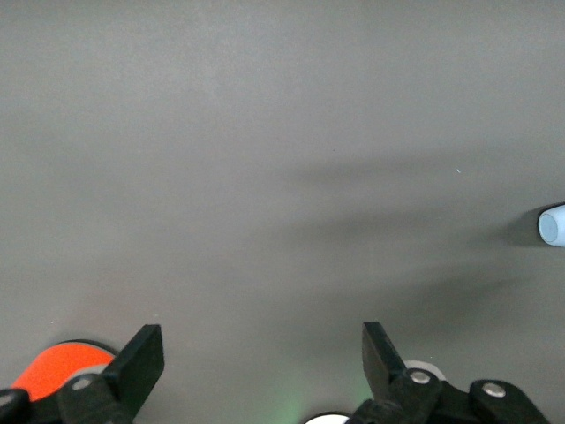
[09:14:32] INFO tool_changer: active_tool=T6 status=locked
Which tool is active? The active tool is T6.
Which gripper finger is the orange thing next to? The left finger.
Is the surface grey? Yes, the surface is grey.
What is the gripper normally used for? It is used for grasping and holding objects.
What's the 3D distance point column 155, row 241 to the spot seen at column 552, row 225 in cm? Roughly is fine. 61 centimeters
